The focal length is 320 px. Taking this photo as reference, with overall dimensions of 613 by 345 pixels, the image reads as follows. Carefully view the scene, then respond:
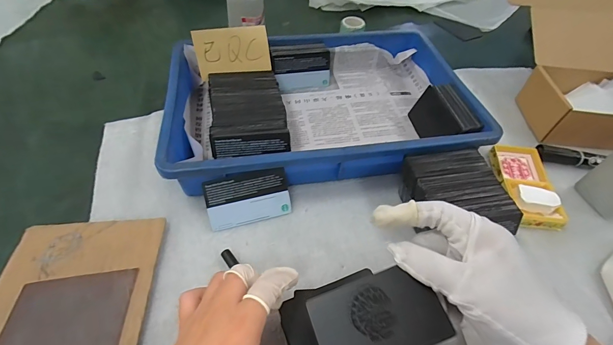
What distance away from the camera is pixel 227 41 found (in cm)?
40.7

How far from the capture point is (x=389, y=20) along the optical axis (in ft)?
2.14

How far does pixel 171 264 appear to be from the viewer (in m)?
0.31

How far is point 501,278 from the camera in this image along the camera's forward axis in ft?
0.65

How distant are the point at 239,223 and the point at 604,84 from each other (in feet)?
1.75

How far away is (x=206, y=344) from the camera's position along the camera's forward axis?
201 millimetres

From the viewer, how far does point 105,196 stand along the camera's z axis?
1.165ft

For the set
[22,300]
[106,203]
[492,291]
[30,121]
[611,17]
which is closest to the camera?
[492,291]

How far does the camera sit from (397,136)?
1.395 ft

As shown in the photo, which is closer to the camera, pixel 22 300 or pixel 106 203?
pixel 22 300

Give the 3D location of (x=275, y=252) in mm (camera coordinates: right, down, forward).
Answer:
(-31, 81, 322)

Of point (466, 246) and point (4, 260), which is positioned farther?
point (4, 260)

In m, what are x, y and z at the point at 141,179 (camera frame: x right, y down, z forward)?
(-0.190, 0.008, 0.368)

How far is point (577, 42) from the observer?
469mm

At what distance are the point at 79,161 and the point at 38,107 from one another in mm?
132

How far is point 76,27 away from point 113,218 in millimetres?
434

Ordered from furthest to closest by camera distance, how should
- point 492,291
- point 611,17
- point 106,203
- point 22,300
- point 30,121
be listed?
point 611,17 → point 30,121 → point 106,203 → point 22,300 → point 492,291

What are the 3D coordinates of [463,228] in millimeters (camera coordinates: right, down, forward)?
(105, 38, 216)

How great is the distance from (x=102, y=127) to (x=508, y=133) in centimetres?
54.6

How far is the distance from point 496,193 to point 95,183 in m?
0.43

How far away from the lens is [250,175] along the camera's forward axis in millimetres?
334

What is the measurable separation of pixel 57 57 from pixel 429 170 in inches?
22.86

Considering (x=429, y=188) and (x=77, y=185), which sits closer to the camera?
(x=429, y=188)
